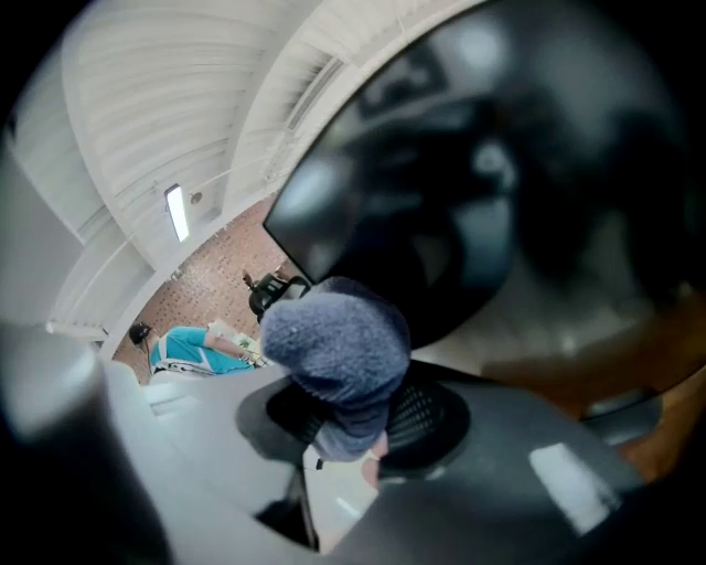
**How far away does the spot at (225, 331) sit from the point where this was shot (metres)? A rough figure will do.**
2.15 metres from the camera.

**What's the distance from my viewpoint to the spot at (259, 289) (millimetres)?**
It's 1029 millimetres away.

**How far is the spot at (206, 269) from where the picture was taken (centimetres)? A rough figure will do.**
The camera is 235 centimetres from the spot at (206, 269).

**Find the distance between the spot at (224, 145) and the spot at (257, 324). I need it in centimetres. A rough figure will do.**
Just about 298 centimetres.

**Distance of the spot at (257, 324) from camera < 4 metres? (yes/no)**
Yes.

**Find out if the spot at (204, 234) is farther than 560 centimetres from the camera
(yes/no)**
No.

